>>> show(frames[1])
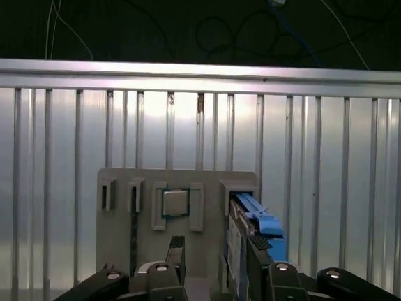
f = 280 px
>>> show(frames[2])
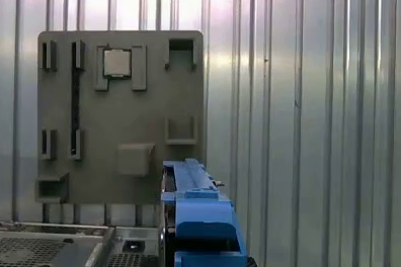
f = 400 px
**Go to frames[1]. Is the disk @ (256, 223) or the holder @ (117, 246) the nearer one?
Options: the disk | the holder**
the disk

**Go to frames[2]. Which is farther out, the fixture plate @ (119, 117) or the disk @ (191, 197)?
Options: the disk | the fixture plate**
the fixture plate

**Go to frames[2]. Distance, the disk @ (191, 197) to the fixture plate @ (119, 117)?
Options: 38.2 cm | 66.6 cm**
38.2 cm

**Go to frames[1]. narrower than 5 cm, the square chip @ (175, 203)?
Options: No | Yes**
Yes

